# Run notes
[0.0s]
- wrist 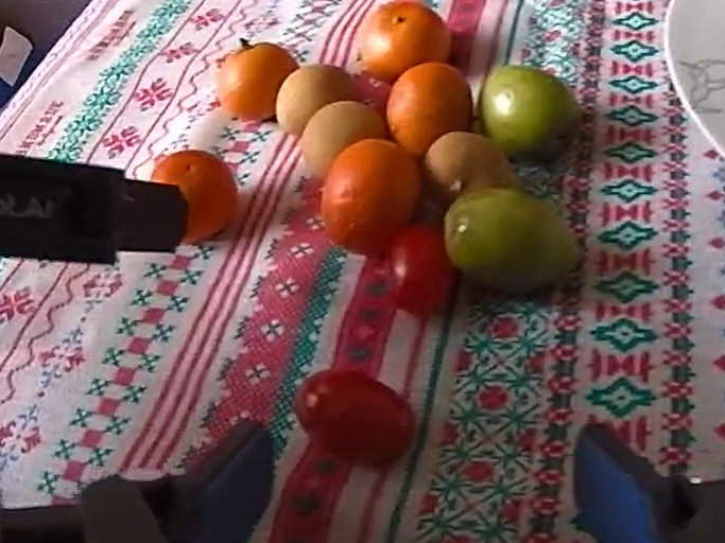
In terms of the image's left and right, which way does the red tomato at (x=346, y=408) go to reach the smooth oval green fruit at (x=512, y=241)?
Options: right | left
right
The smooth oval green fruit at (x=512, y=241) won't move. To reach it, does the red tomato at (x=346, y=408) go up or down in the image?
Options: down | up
up
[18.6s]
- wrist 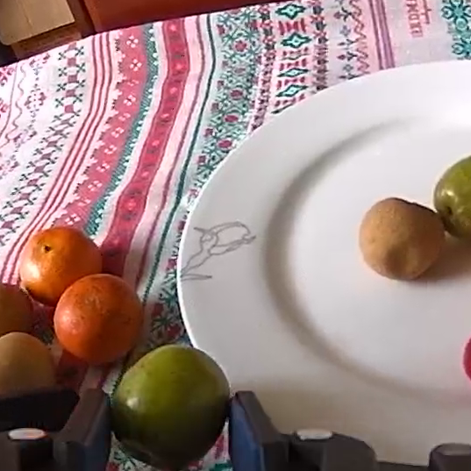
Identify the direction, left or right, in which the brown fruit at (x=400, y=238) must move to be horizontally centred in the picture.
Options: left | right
left
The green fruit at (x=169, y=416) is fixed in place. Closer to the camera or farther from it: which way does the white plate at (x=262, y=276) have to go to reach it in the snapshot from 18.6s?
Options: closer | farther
closer
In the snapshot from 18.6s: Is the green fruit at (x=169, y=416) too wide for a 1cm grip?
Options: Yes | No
Yes
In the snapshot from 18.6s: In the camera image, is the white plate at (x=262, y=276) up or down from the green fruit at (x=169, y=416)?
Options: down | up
up
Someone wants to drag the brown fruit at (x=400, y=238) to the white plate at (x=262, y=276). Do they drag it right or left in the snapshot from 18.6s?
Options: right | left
left
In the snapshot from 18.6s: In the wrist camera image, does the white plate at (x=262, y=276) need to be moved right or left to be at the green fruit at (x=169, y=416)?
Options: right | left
left
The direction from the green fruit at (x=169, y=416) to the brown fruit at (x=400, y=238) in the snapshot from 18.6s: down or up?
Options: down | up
up
